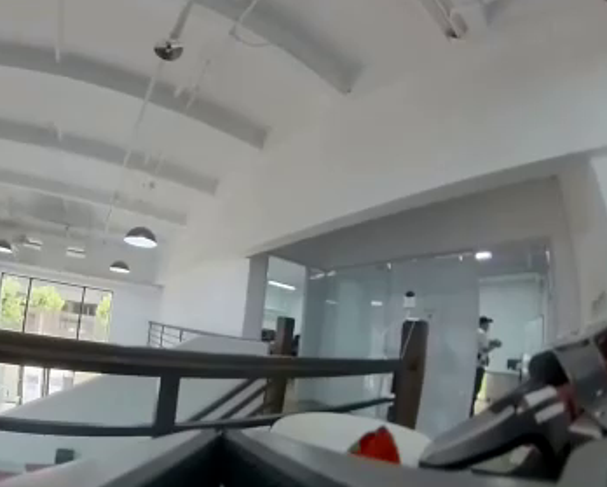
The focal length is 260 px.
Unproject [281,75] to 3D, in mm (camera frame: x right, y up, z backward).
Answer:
(-140, 1844, -2815)

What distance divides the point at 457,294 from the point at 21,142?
6505mm

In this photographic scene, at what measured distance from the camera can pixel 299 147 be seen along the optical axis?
3.254 metres

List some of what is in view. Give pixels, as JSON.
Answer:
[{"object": "plate", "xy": [339, 430]}]

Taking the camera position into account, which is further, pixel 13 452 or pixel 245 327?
pixel 245 327

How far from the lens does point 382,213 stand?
2447 mm

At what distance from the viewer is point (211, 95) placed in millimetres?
3005

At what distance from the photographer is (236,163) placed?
4.190 meters

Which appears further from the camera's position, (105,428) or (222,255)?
(222,255)

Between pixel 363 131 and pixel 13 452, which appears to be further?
pixel 363 131

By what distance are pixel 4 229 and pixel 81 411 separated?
5.584 m

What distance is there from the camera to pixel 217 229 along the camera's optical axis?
14.283 ft

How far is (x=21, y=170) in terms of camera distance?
3014 millimetres

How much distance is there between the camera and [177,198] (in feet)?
15.303

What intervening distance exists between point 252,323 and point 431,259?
9.044 feet

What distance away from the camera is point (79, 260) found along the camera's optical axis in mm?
4340

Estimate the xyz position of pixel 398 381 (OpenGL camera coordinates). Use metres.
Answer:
(0.631, -0.810, -1.538)

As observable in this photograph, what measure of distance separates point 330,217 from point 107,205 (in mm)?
4147
